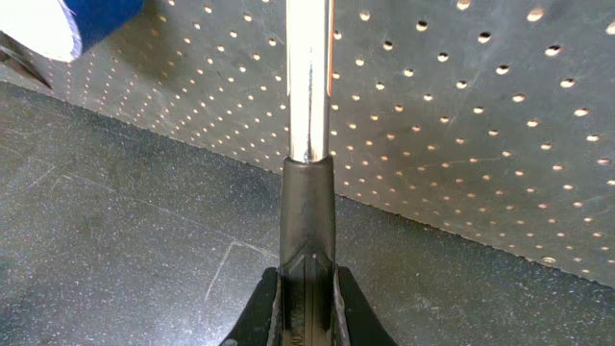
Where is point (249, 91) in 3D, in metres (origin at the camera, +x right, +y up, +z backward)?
(-0.040, 0.060, -0.225)

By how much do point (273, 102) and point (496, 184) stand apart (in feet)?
0.515

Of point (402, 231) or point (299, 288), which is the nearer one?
point (299, 288)

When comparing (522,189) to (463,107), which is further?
(522,189)

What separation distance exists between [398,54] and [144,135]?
1.017 ft

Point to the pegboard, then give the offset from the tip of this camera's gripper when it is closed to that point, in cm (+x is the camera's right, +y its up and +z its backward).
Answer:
(480, 96), offset (8.4, 6.9, -5.1)

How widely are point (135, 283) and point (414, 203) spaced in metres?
0.262

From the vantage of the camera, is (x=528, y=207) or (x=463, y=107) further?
(x=528, y=207)

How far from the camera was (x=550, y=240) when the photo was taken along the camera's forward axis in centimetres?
22.2

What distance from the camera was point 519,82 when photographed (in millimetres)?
137

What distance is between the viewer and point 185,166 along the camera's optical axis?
33.6cm

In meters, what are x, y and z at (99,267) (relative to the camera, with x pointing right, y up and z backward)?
(-0.200, -0.089, -0.303)

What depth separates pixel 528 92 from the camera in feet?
0.456

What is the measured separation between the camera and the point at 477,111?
0.518ft

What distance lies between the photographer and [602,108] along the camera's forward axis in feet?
0.431

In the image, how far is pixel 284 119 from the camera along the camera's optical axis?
237 millimetres

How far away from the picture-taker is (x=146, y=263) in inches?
11.75

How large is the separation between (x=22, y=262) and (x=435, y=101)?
1.326ft
